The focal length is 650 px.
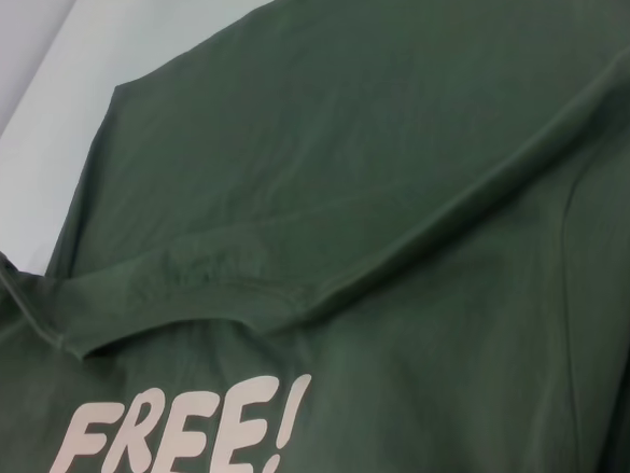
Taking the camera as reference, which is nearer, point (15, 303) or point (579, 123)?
point (579, 123)

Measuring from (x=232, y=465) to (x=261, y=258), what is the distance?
0.120 metres

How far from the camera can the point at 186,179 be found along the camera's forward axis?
1.601 feet

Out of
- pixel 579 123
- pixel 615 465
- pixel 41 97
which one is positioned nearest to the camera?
pixel 615 465

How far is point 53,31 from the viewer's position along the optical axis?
39.94 inches

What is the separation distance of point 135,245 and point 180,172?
2.57 inches

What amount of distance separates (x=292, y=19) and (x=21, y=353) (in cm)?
32.8

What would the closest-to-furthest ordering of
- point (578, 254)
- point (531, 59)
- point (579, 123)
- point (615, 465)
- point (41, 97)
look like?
point (615, 465) < point (578, 254) < point (579, 123) < point (531, 59) < point (41, 97)

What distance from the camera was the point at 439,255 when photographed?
295 mm

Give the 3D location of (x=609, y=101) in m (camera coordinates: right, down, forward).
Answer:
(0.127, -0.058, 0.284)

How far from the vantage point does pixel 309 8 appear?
20.40 inches

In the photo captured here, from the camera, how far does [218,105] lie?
52.5 cm

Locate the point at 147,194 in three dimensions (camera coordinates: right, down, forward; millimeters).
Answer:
(-132, -33, 516)

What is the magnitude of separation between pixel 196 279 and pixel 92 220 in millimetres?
188

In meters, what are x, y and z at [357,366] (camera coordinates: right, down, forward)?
(0.018, 0.056, 0.281)

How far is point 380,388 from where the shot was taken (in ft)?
0.876

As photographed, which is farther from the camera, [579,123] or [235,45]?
[235,45]

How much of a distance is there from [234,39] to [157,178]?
0.151 m

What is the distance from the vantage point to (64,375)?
0.432 metres

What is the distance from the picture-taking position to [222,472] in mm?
302

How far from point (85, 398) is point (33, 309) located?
12.2cm

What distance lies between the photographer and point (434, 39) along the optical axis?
1.281 ft

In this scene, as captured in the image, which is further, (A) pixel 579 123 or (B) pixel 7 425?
(B) pixel 7 425
